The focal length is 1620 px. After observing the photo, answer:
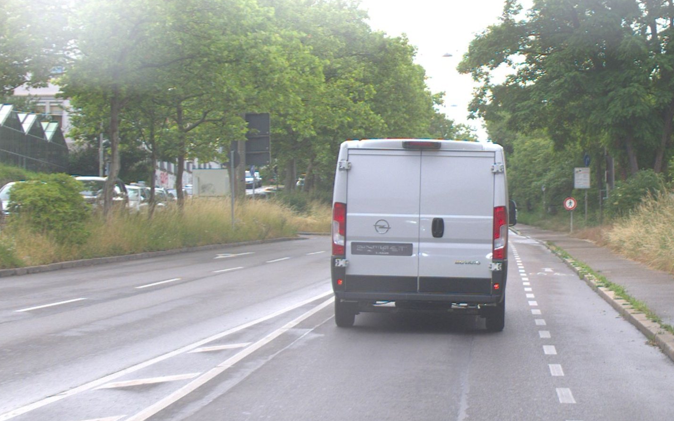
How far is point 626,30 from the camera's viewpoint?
58.1 metres

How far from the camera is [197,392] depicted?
1217 cm

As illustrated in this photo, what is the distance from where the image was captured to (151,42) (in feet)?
142

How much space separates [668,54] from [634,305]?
116 feet

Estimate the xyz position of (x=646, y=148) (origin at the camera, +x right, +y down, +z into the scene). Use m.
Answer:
(11.09, -2.20, 58.03)

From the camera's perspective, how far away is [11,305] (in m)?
21.9

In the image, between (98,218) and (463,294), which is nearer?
(463,294)

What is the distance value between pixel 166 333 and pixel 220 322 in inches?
59.9

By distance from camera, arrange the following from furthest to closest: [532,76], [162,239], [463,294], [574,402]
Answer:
1. [532,76]
2. [162,239]
3. [463,294]
4. [574,402]

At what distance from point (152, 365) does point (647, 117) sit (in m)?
44.9

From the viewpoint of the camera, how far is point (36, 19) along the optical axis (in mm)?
39775

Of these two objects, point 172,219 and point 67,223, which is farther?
point 172,219

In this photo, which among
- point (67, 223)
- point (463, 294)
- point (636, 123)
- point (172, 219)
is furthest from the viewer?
point (636, 123)

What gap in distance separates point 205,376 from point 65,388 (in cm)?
138

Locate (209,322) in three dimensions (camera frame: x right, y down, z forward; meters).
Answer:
(-1.49, 1.29, 18.84)

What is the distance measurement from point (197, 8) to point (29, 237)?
11686mm

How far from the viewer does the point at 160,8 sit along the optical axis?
38033 millimetres

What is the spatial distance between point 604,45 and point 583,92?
2.90 metres

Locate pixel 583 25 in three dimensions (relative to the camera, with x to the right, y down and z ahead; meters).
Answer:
(9.13, -6.82, 60.00)

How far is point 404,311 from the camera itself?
61.7ft

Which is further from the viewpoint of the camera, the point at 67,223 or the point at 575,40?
the point at 575,40

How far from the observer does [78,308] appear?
69.5ft

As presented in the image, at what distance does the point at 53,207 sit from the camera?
36169mm
